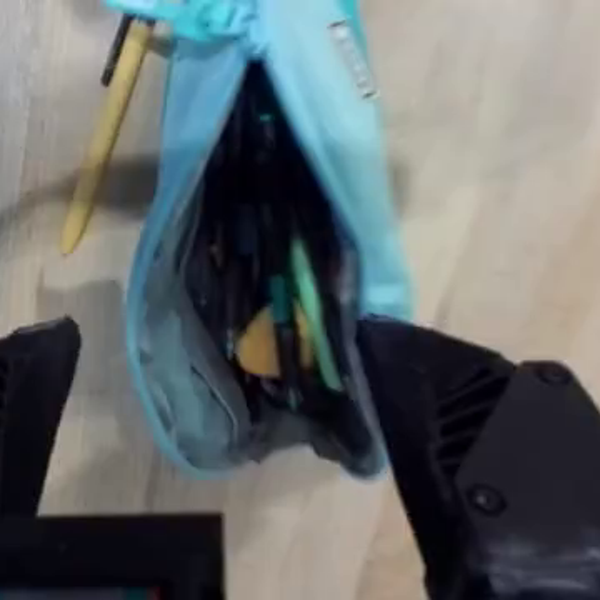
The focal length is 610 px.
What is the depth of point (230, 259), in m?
0.281
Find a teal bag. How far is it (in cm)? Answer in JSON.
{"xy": [294, 39], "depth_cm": 20.1}
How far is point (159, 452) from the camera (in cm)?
34.2
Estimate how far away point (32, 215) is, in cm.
30.6
